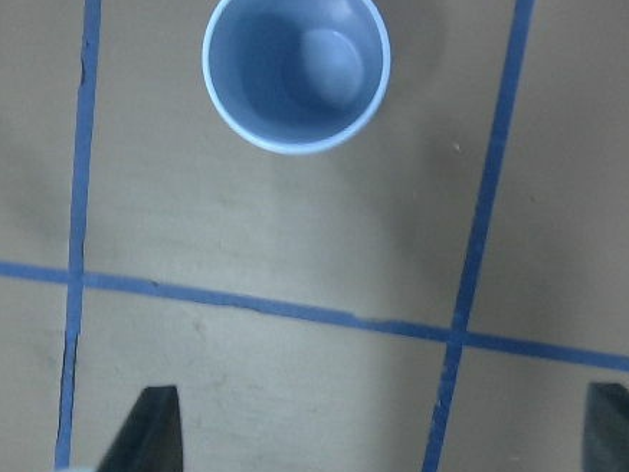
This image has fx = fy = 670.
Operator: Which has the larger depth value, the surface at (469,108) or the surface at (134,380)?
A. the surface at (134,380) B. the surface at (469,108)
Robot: A
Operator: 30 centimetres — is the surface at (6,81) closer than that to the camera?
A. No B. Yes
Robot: A
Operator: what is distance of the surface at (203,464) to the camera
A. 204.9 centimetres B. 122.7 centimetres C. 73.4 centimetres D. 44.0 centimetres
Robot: D
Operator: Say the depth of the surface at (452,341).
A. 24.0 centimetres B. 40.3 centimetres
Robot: B
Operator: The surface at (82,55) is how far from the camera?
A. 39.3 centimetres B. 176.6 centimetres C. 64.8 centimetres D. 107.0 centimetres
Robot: A
